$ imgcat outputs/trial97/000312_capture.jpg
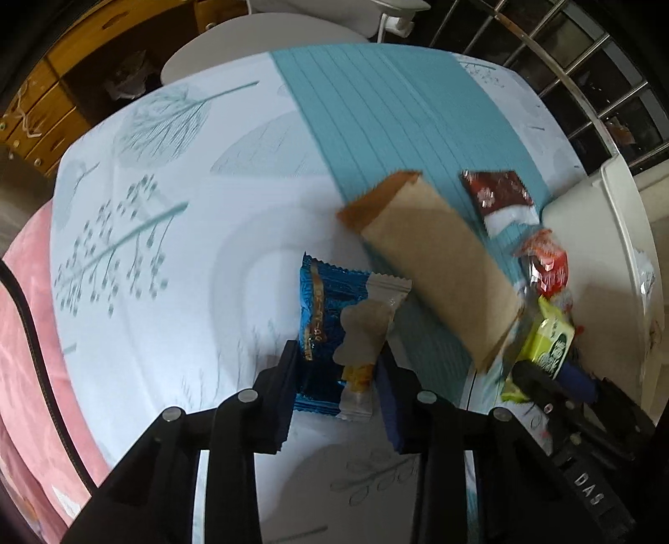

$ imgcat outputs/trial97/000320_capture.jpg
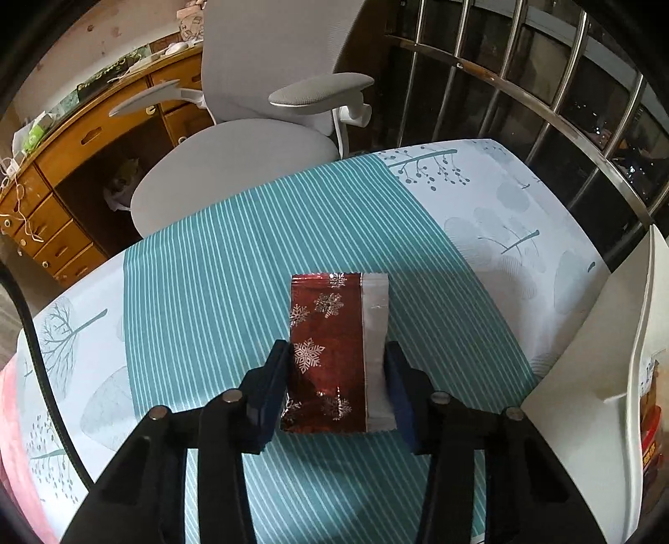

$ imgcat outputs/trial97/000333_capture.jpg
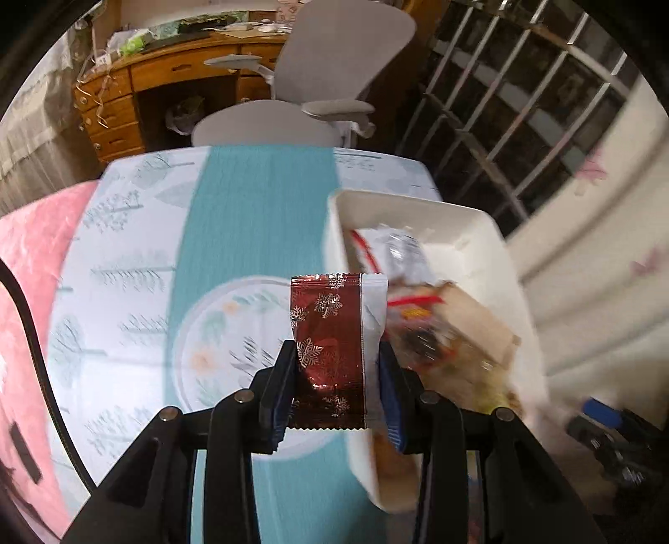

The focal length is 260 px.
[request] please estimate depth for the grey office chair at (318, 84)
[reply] 0.670 m
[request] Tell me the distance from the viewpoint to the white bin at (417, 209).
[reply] 0.308 m
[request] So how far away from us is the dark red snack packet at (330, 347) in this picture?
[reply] 0.101 m
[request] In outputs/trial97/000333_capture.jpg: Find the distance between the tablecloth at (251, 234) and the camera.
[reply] 0.325 m
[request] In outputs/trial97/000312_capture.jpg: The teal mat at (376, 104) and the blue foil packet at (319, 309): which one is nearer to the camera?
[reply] the blue foil packet
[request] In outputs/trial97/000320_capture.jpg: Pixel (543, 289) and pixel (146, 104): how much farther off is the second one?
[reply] 0.280 m
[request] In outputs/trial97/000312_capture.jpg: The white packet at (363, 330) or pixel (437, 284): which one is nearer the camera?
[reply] the white packet at (363, 330)
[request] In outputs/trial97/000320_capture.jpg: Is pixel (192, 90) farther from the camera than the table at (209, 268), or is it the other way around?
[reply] pixel (192, 90)
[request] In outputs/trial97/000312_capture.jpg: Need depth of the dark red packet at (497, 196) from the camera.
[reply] 0.150 m
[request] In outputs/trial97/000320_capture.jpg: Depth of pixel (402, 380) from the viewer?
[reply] 0.086 m
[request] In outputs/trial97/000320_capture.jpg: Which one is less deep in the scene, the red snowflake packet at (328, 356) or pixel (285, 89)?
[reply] the red snowflake packet at (328, 356)
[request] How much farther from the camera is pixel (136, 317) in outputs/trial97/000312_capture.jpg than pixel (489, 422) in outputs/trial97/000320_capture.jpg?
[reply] 0.052 m
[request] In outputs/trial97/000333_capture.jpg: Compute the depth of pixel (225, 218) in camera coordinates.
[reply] 0.329 m
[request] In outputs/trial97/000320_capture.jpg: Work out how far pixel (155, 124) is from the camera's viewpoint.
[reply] 0.595 m
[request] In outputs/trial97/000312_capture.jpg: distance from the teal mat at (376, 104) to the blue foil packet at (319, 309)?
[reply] 0.165 m
